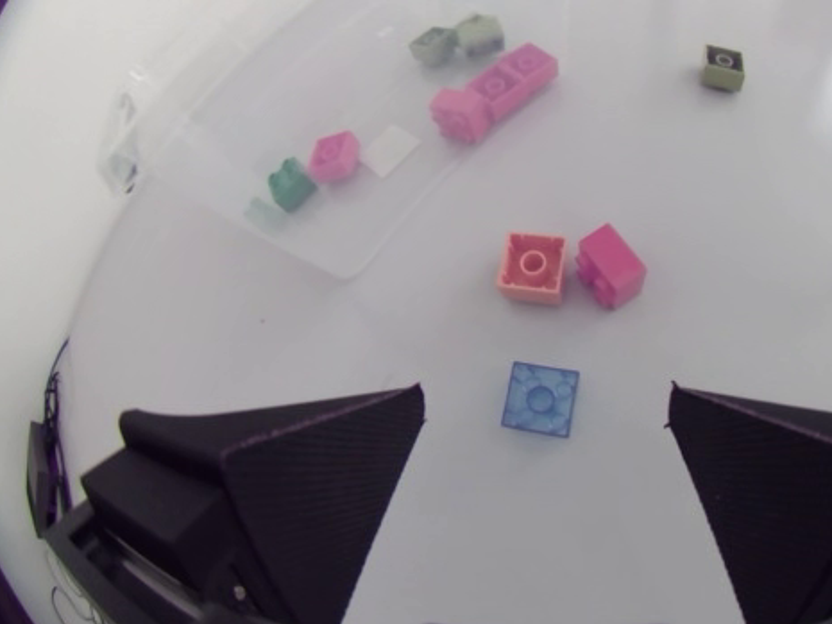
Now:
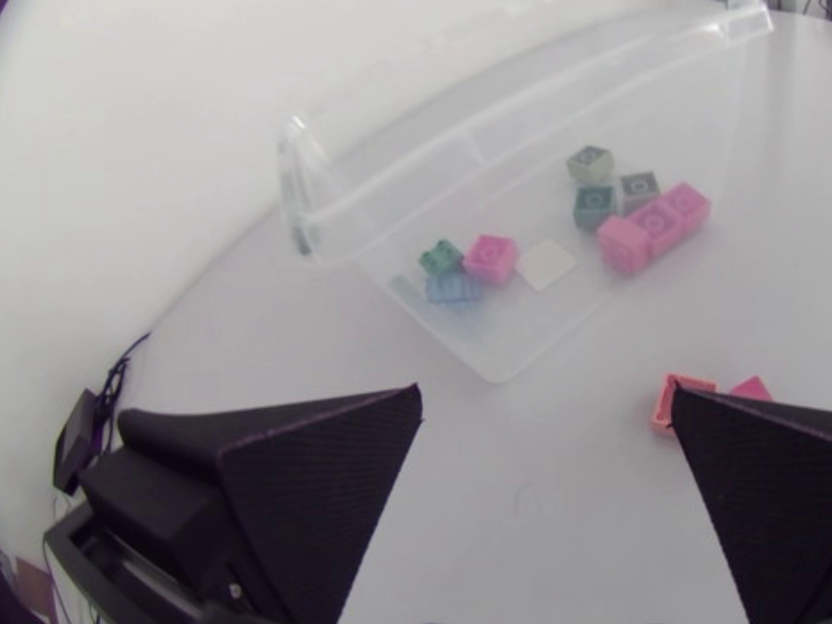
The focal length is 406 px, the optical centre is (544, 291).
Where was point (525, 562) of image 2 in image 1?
hidden
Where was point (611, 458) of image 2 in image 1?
[465, 331]
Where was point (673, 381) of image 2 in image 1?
[517, 241]
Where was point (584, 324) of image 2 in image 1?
[428, 198]
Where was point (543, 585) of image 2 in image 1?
[421, 479]
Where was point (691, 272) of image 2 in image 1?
[539, 130]
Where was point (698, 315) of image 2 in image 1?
[547, 171]
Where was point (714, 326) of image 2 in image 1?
[565, 180]
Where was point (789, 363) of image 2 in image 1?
[653, 211]
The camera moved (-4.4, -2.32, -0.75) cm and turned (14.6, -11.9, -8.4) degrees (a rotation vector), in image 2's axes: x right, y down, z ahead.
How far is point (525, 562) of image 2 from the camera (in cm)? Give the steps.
Same point in image 1: hidden, so can't triangulate
Depth ≈ 19.2 cm
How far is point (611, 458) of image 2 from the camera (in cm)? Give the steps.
Same point in image 1: (465, 331)
Lens distortion: too large to triangulate
Depth ≈ 22.1 cm
